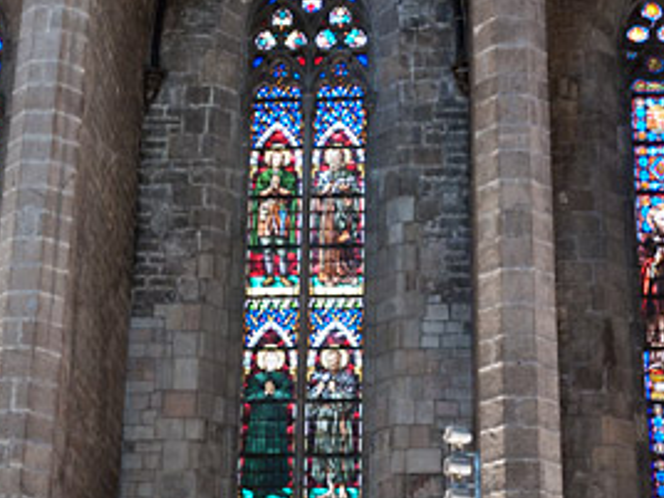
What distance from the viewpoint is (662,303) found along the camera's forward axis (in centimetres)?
1675

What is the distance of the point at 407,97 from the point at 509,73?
361cm

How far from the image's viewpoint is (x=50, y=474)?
13.2 m

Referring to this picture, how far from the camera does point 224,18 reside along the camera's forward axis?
1783 centimetres

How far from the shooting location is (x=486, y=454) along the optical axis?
12857mm

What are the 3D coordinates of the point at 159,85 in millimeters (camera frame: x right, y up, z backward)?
(-1698, 1612, -17508)

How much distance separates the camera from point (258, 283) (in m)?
17.1

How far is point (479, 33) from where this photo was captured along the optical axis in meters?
14.2

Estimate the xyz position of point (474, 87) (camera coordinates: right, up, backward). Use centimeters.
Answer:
(113, 128, -1410)

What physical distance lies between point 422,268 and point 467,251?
447 millimetres

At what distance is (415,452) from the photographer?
16.0 meters

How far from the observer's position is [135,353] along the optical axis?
54.3 feet

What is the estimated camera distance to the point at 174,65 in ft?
57.8

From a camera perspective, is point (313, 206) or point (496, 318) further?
point (313, 206)

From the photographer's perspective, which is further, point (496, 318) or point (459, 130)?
point (459, 130)

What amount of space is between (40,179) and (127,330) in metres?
3.13

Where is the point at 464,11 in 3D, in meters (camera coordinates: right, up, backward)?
(1.30, 2.33, -17.44)

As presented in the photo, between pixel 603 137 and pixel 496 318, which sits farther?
pixel 603 137

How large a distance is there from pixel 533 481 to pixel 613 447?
354cm

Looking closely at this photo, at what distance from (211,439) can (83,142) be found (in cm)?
348

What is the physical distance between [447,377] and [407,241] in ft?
4.63
